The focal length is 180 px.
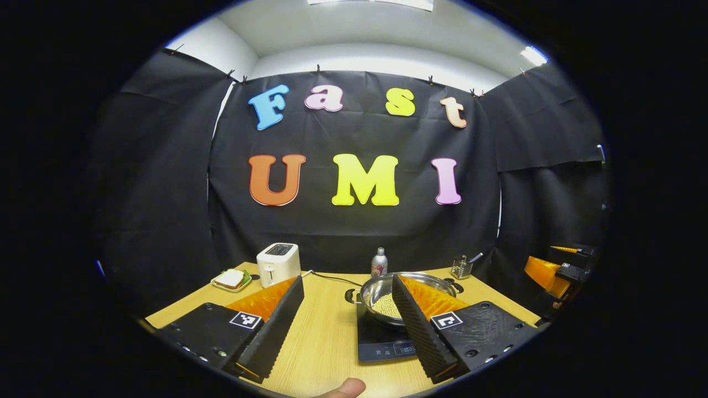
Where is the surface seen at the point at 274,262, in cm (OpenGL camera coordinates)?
(-25.4, -21.9, -50.6)

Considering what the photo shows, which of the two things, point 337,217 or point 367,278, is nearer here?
point 367,278

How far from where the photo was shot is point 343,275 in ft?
2.30

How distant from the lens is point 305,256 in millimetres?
826

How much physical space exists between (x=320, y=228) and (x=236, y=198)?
479mm

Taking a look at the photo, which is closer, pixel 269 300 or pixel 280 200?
pixel 269 300

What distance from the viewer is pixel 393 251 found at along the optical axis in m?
0.87

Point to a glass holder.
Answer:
(461, 268)

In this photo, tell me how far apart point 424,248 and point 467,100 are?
1241 millimetres

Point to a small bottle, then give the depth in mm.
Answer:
[379, 262], 583 mm

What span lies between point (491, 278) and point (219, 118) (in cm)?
199.5

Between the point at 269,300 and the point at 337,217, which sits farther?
the point at 337,217

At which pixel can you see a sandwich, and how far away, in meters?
(231, 279), 0.471 meters

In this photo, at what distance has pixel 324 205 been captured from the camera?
2.768 feet

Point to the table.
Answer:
[326, 338]

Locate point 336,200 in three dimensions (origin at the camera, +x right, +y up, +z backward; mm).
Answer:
(-79, 11, -854)

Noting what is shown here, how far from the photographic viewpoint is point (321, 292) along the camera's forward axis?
55.5 cm

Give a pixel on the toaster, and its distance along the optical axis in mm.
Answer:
(278, 264), 509 mm

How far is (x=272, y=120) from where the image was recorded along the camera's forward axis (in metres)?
0.80

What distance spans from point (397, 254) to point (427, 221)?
24.7 centimetres

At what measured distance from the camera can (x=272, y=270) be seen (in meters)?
0.50

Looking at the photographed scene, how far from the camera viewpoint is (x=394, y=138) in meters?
0.88
